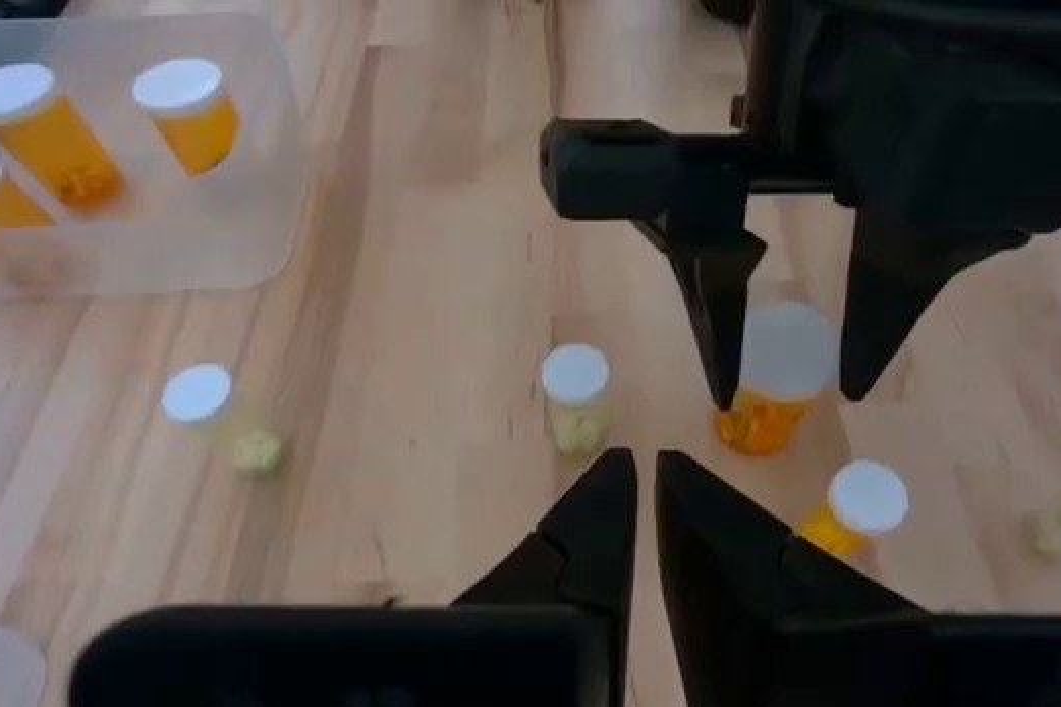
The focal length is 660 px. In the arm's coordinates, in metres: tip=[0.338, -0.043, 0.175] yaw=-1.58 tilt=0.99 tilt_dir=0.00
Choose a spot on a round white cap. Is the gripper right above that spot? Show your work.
Round white cap: at (868, 492)
Spot straight below the gripper: (630, 703)
Gap right in the image ≈ 0.085 m
Gap up in the image ≈ 0.056 m
Image right, in the arm's axes = (cos(yaw), sin(yaw)) = (cos(-1.58), sin(-1.58)) = (-0.009, -1.000)
Image up, in the arm's axes = (-sin(yaw), cos(yaw)) = (1.000, -0.009)
Move = gap right * image right + gap up * image up = 0.085 * (-0.009, -1.000) + 0.056 * (1.000, -0.009) = (0.055, -0.086) m
Target = tip + move = (0.338, -0.043) + (0.055, -0.086) = (0.393, -0.129) m
Length of the move = sqrt(0.055^2 + (-0.086)^2) = 0.102 m
Lined up (within 0.02 m)? 0.102 >= 0.02, so no
